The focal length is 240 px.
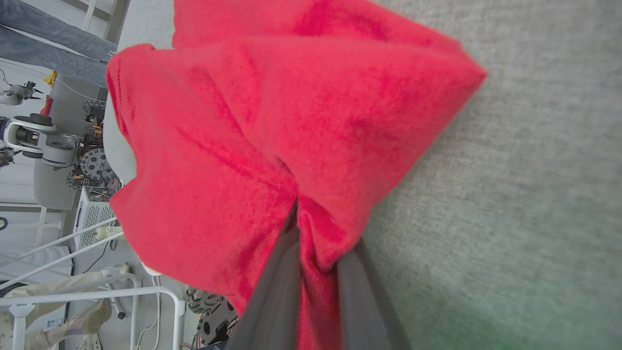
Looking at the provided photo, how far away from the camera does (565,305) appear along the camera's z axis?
0.050 m

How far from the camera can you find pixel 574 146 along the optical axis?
0.049m

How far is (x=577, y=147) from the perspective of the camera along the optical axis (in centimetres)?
4.9

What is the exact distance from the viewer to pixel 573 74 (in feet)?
0.162

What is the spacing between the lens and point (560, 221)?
5.1 cm

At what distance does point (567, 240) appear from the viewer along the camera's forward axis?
0.050 meters
